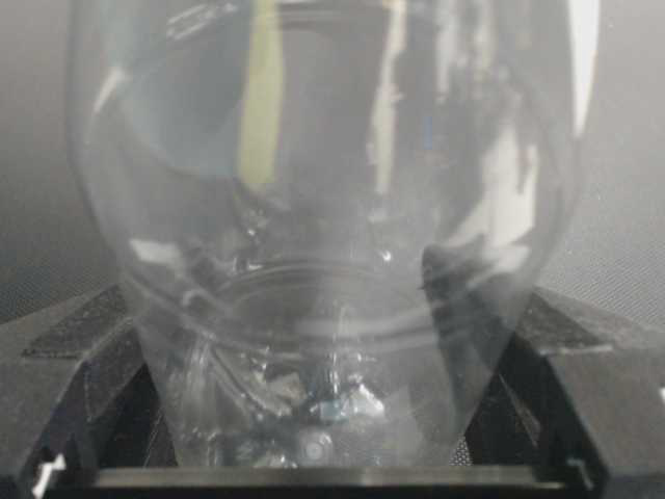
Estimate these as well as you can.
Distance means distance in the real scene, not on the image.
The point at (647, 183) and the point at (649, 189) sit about 3 mm from each other.
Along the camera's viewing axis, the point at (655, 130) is 287 mm out.
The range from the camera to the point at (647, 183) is 271 mm.
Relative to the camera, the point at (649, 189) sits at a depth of 270 mm.
